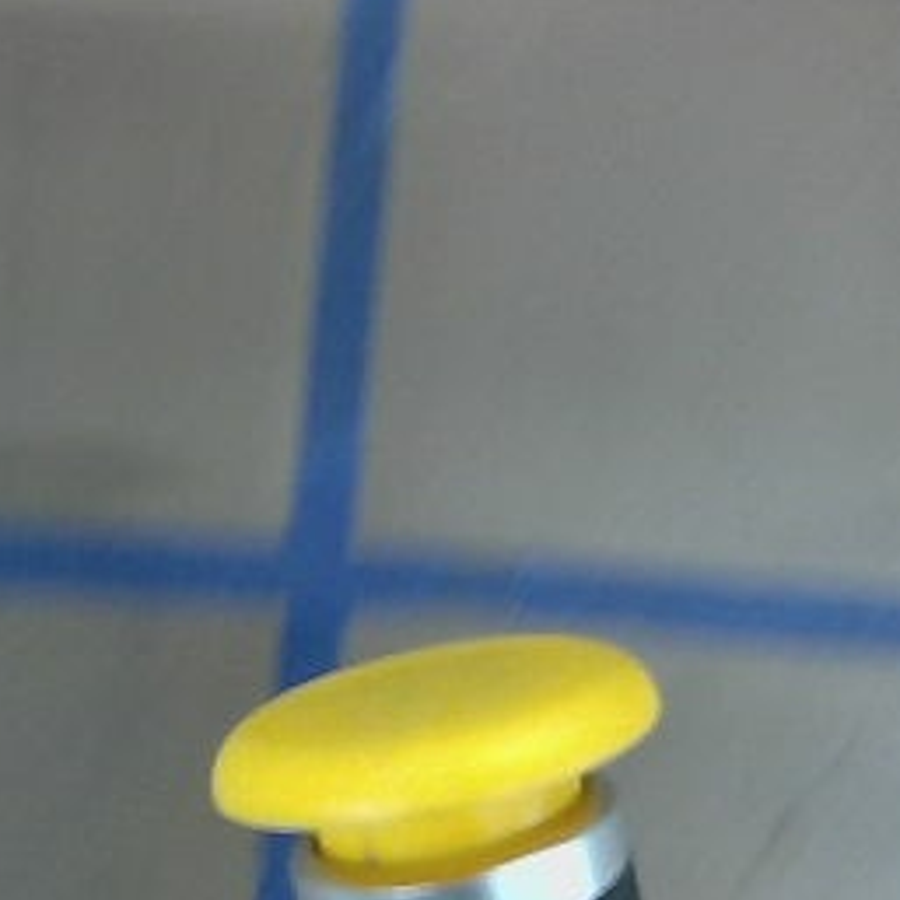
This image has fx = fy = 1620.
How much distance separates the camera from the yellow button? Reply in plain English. It's roughly 13.9 centimetres from the lens.
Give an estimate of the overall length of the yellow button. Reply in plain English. It's 4.0 centimetres long.
